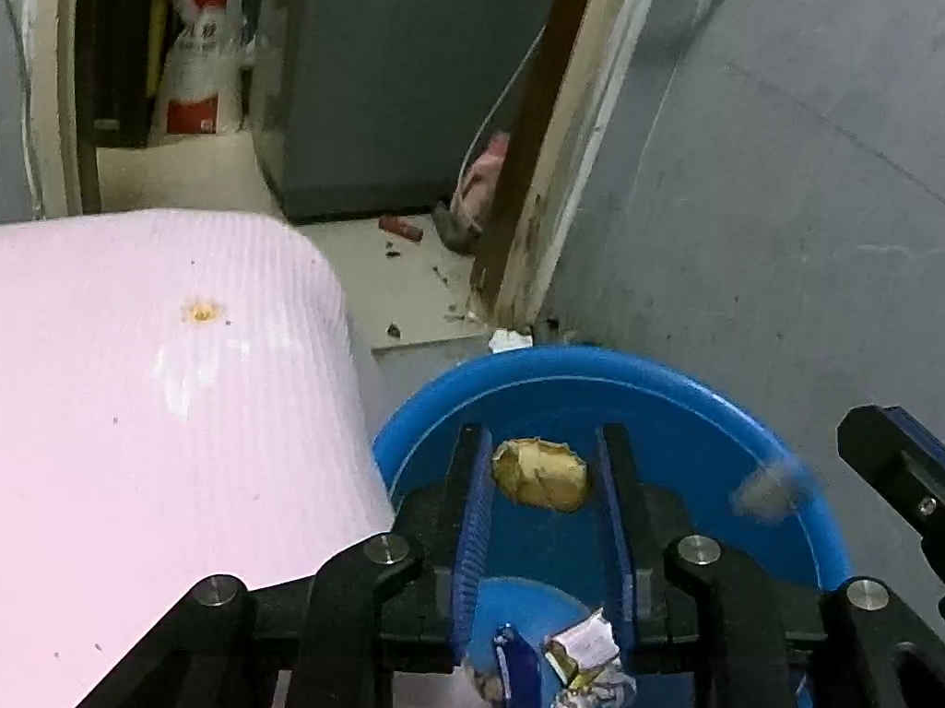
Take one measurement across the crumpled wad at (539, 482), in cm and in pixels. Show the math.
Actual span ≈ 1.5 cm
Opposite edges: (534, 507), (549, 440)
Span in pixels = √((549 - 534)² + (507 - 440)²) = 69 px
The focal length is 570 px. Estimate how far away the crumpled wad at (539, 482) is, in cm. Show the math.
Distance = focal length × actual span / span in pixels = 570 × 1.5 / 69 = 12.4 cm
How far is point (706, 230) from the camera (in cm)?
76.7
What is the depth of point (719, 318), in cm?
76.3
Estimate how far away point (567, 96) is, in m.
0.788
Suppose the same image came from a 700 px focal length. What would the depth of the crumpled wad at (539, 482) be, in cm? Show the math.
Distance = focal length × actual span / span in pixels = 700 × 1.5 / 69 = 15.2 cm
